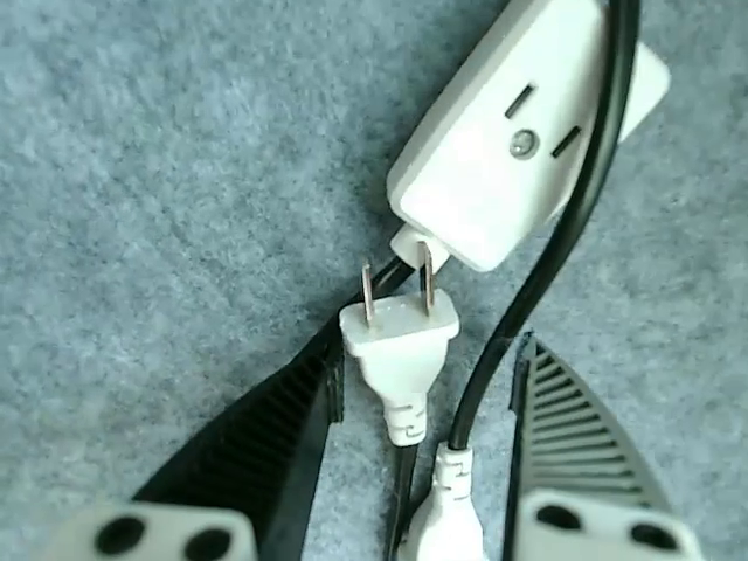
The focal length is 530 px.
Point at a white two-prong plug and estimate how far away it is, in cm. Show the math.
Position in the image: (399, 336)
Edge pixels: (360, 368), (459, 324)
Span in pixels = √((459 − 360)² + (368 − 324)²) = 108 px
Real span ≈ 2.2 cm
Depth = focal length × real span / span in pixels = 530 × 2.2 / 108 = 10.8 cm
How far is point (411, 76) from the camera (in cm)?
10.8
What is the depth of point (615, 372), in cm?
13.7
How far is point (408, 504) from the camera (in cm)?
14.4
